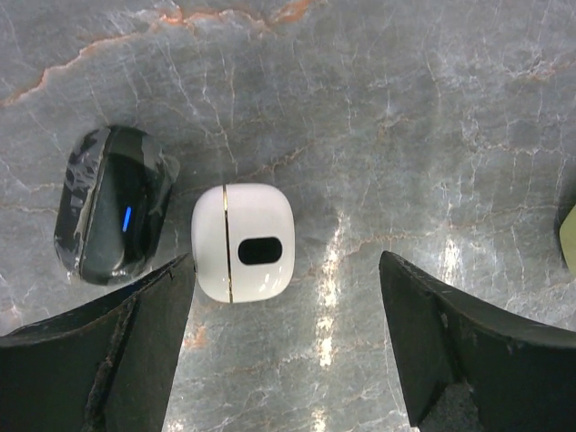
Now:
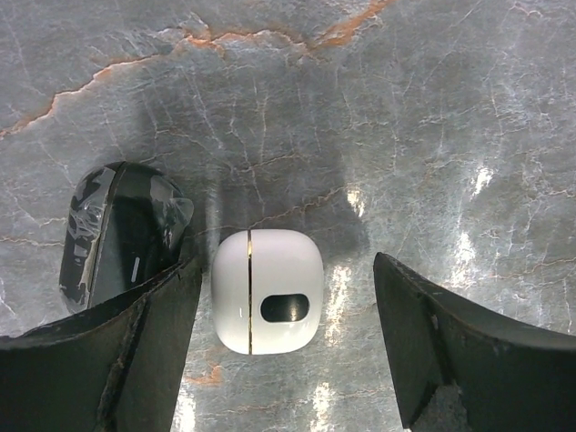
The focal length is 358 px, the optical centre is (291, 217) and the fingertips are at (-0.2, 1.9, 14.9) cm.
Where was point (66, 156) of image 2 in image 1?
[55, 125]
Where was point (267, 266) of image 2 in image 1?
[242, 214]
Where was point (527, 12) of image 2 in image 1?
out of view
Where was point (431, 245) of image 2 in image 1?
[390, 198]
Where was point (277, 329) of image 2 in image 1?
[256, 281]
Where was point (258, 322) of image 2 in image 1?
[237, 269]
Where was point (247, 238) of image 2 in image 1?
[223, 191]
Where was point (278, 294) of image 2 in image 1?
[253, 237]
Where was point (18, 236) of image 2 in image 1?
[9, 202]
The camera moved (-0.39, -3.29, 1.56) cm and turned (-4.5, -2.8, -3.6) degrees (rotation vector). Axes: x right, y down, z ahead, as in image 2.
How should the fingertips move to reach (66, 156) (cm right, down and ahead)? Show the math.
In image 1: (55, 125)
Lens distortion: small
Without the rotation = (55, 125) rotated by (4.5, 2.8, 3.6) degrees = (81, 83)
Parallax in y = 83 − 156 = -73 px
Pixels from centre = 83 − 217 = -134 px
Depth = (focal length × move down − pixels from centre × move ahead) / parallax = (358 × (-3.29) − (-134) × 1.56) / (-73) = (-1177.82 − (-209.04)) / (-73) = -968.78 / (-73) = 13.3 cm
Right of the camera = (x − centre x) × depth / focal length = (66 − 291) × 13.3 / 358 = -8.4 cm
Down from the camera = (y − centre y) × depth / focal length = (156 − 217) × 13.3 / 358 = -2.3 cm
Offset = (right, down, depth) − fingertips = (-8.4, -2.3, 13.3) − (-0.2, 1.9, 14.9) = (-8.2, -4.2, -1.6) cm
Between the fingers? no
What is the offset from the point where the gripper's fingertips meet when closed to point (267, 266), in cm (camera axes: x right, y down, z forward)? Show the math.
In image 1: (242, 214)
Lens distortion: small
Without the rotation = (242, 214) rotated by (4.5, 2.8, 3.6) degrees = (261, 183)
Parallax in y = 183 − 266 = -83 px
Pixels from centre = 183 − 217 = -34 px
Depth = (focal length × move down − pixels from centre × move ahead) / parallax = (358 × (-3.29) − (-34) × 1.56) / (-83) = (-1177.82 − (-53.04)) / (-83) = -1124.78 / (-83) = 13.6 cm
Right of the camera = (x − centre x) × depth / focal length = (267 − 291) × 13.6 / 358 = -0.9 cm
Down from the camera = (y − centre y) × depth / focal length = (266 − 217) × 13.6 / 358 = 1.9 cm
Offset = (right, down, depth) − fingertips = (-0.9, 1.9, 13.6) − (-0.2, 1.9, 14.9) = (-0.7, 0.0, -1.3) cm
Between the fingers? maybe
